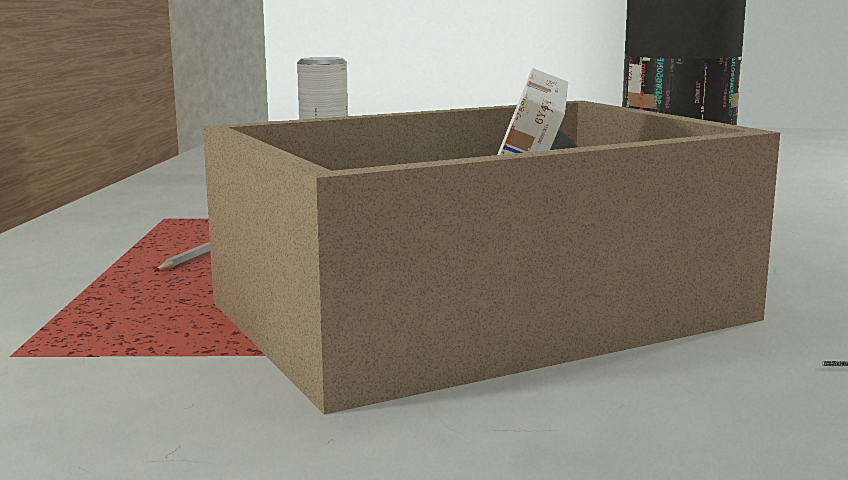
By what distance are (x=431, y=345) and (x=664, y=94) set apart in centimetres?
32.3

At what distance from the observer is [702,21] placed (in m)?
0.701

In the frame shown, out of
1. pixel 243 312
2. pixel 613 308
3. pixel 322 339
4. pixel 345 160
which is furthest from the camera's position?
pixel 345 160

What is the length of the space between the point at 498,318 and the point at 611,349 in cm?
8.4

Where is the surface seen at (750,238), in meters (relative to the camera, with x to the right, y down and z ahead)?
(0.200, -0.001, 0.594)

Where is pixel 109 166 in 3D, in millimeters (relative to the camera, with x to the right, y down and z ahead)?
(-441, -103, 1356)

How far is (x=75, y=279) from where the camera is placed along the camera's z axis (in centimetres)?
71.0

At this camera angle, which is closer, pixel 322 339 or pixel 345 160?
pixel 322 339

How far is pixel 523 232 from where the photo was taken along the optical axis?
1.687 feet

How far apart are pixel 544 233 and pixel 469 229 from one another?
4.7cm

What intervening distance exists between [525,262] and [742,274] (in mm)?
163

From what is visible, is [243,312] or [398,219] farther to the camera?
[243,312]

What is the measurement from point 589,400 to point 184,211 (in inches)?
21.33

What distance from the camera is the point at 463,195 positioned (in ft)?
1.613

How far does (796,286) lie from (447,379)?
12.15 inches

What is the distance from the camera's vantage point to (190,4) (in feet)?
17.346

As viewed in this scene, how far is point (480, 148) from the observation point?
709mm

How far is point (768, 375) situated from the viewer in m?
0.530

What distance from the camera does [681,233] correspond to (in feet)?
1.860

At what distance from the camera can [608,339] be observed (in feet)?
1.833

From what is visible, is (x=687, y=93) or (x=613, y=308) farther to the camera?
(x=687, y=93)

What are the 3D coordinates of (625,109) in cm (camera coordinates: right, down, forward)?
(14.6, -9.4, 69.9)

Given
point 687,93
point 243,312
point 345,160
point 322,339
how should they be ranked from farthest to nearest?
point 687,93 > point 345,160 > point 243,312 > point 322,339
